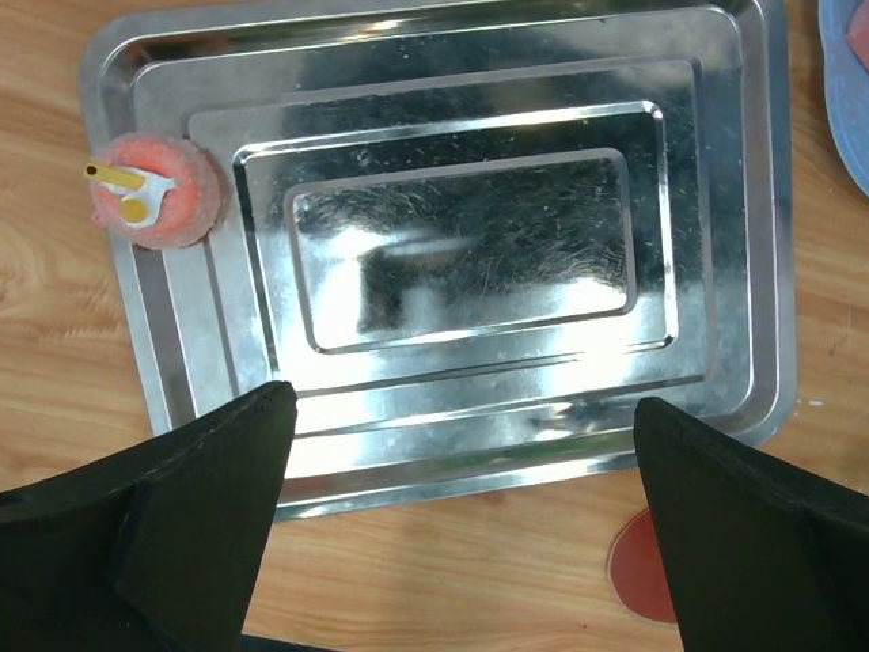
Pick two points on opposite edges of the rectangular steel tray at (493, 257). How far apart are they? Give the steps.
Actual size ≈ 34.7 cm
Edges: (116, 264), (789, 242)
Apparent size = √((789 − 116)² + (264 − 242)²) = 673 px
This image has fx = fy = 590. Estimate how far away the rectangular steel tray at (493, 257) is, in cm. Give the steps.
Depth = focal length × actual size / apparent size = 590 × 34.7 / 673 = 30.4 cm
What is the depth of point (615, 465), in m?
0.330
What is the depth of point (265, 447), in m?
0.129
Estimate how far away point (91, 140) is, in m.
0.276
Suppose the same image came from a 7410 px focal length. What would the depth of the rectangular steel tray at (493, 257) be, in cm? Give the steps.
Depth = focal length × actual size / apparent size = 7410 × 34.7 / 673 = 382.1 cm
